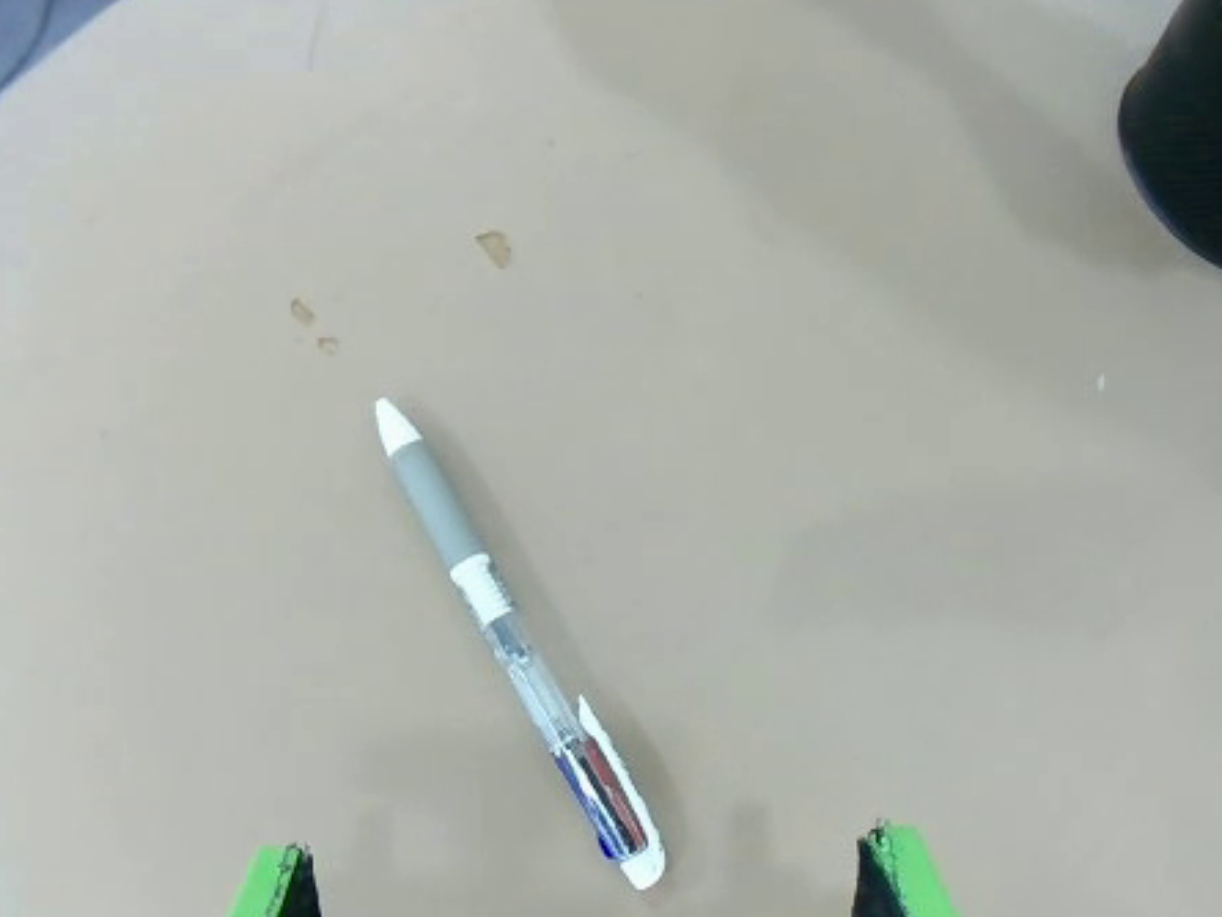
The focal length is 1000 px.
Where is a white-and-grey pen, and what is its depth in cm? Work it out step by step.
Position in the image: (514, 668)
Opposite edges: (385, 399), (655, 881)
Size in pixels = √((655 − 385)² + (881 − 399)²) = 552 px
Real size ≈ 13.9 cm
Distance = focal length × real size ÷ size in pixels = 1000 × 13.9 ÷ 552 = 25.2 cm
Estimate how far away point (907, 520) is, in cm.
23.9
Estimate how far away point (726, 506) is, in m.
0.245
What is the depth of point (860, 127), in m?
0.252
